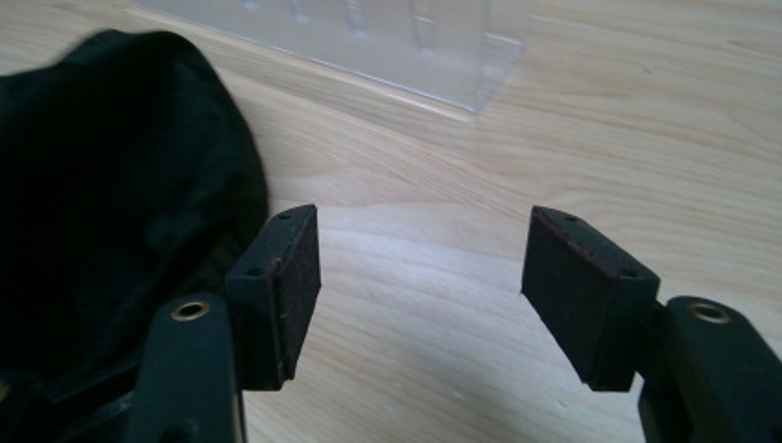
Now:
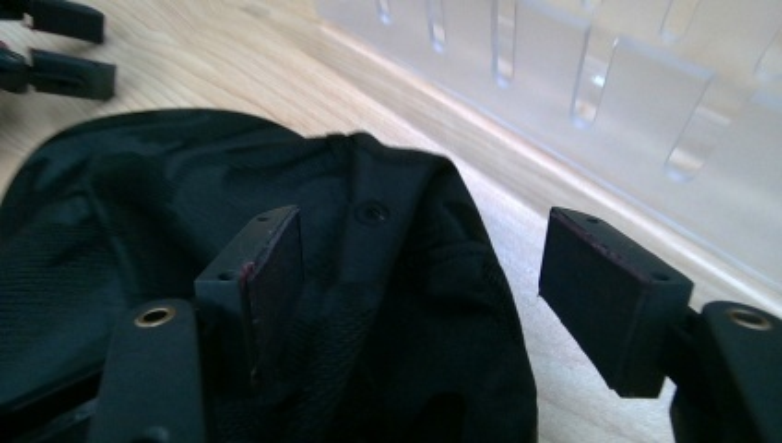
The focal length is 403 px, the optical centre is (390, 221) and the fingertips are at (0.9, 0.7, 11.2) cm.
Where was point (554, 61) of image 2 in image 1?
out of view
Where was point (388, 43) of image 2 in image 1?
[193, 11]
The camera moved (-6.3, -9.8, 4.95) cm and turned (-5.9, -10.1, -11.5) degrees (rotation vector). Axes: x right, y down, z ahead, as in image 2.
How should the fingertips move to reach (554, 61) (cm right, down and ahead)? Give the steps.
Match in image 1: out of view, so can't triangulate
Estimated depth ≈ 15.9 cm
Right of the camera = (x − centre x) × depth ÷ focal length = (554 − 390) × 15.9 ÷ 403 = 6.5 cm
Down from the camera = (y − centre y) × depth ÷ focal length = (61 − 221) × 15.9 ÷ 403 = -6.3 cm
Offset = (right, down, depth) − fingertips = (6.5, -6.3, 15.9) − (0.9, 0.7, 11.2) = (5.6, -7.0, 4.7) cm
Is that point where the fingertips would close? no
